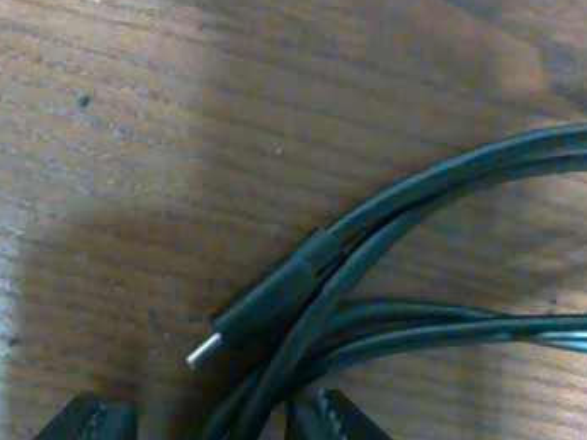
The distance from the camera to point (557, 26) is 11.4 cm.
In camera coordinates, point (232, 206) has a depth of 9.8 cm.
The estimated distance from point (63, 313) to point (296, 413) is 4.3 cm.
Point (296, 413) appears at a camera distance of 8.6 cm.
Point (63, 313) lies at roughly 9.1 cm from the camera.
